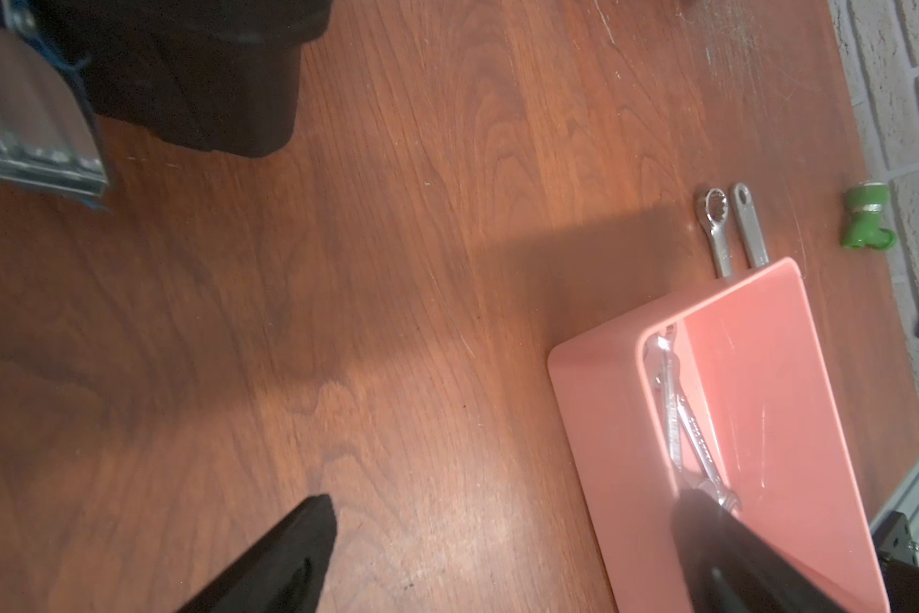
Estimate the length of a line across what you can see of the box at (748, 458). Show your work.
True size ≈ 17.1 cm
Opposite edges: (586, 503), (843, 433)
Apparent size = √((843 − 586)² + (503 − 433)²) = 266 px
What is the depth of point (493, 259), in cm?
22.1
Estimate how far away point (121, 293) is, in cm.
14.1
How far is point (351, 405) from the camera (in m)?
0.17
